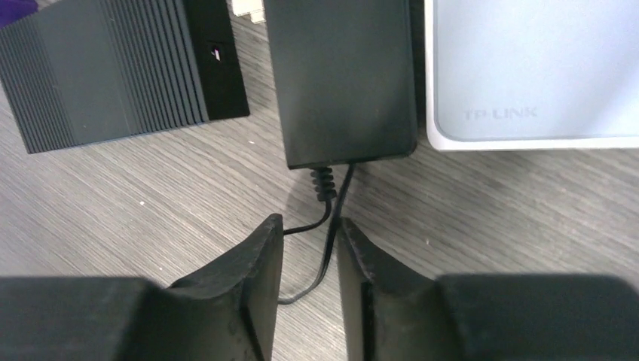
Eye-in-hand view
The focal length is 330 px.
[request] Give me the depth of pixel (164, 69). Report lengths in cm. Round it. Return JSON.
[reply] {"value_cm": 13}
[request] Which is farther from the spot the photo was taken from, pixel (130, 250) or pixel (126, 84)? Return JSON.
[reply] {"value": "pixel (130, 250)"}
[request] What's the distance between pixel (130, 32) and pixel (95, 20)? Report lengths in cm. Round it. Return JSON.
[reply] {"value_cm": 2}
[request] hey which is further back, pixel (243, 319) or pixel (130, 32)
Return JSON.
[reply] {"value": "pixel (130, 32)"}
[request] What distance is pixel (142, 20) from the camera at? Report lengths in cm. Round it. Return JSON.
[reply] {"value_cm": 13}
